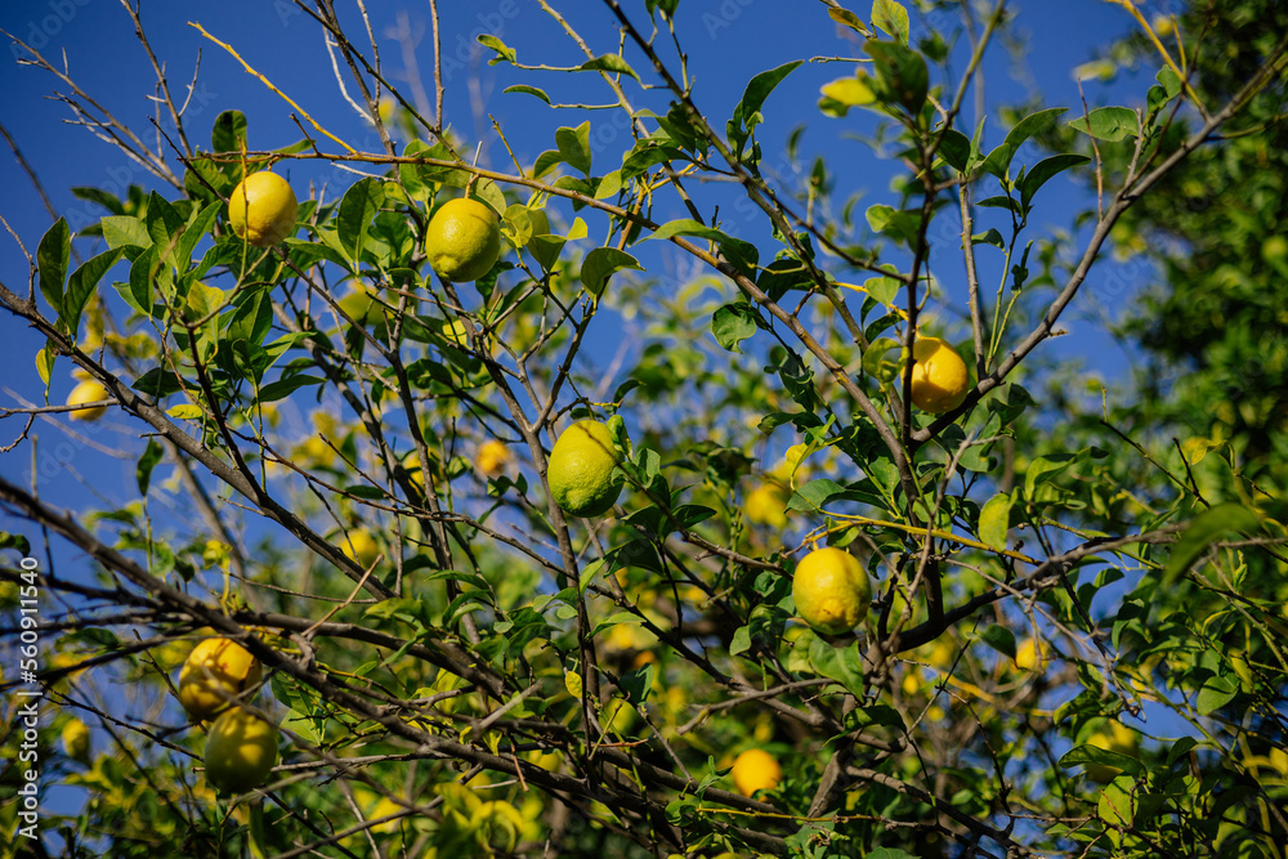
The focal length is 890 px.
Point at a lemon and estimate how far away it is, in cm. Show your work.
Position in the image: (584, 469)
Endpoints: (584, 420), (584, 515)
Apparent size = 515 - 420 = 95 px
Actual size: about 7.7 cm
Depth = focal length * actual size / apparent size = 890 * 7.7 / 95 = 72.1 cm
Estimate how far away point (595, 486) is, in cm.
71.8
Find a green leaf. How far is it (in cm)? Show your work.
Position in the image: (54, 263)
Endpoints: (54, 311), (59, 218)
Apparent size = sqrt((59 - 54)^2 + (311 - 218)^2) = 93 px
Actual size: about 7.3 cm
Depth = focal length * actual size / apparent size = 890 * 7.3 / 93 = 69.9 cm
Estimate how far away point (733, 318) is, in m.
0.770
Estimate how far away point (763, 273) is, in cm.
77.0
